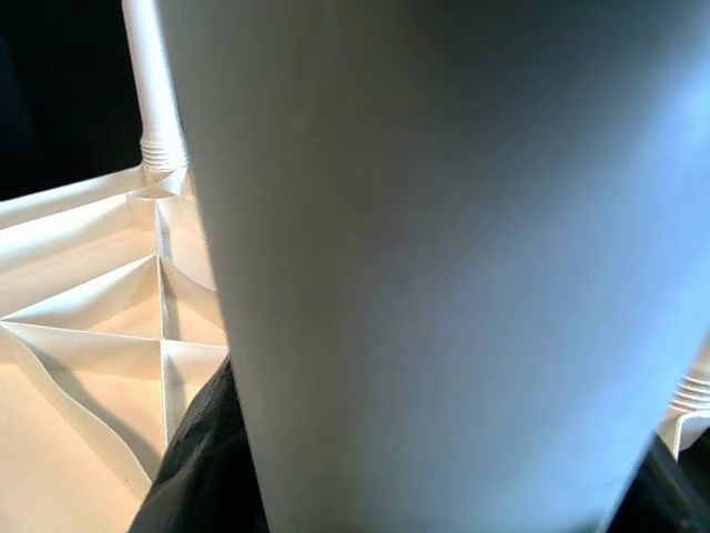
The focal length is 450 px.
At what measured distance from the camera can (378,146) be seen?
4.4 centimetres

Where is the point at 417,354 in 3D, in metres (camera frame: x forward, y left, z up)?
(0.051, -0.007, -0.011)

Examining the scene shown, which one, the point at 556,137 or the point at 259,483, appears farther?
the point at 259,483

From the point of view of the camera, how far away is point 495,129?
0.043 meters

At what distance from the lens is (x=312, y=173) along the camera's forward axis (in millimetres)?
46

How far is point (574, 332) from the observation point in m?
0.050

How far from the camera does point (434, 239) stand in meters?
0.047

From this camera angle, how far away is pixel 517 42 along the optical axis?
41mm

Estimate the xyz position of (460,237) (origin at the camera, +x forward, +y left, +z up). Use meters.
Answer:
(0.046, -0.011, 0.003)

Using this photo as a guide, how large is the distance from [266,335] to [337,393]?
1.1 centimetres

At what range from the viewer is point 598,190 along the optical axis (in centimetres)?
4.5

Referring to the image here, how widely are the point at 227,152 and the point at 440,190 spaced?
24mm

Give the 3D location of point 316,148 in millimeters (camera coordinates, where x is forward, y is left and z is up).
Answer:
(45, 4, 11)

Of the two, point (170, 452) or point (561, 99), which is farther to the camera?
point (170, 452)

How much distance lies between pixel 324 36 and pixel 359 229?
1.9cm

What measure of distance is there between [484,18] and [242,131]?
26 millimetres

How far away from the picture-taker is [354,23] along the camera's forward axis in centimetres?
4.1

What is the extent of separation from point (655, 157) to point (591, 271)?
0.013 meters

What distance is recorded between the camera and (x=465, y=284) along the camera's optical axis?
0.157 ft
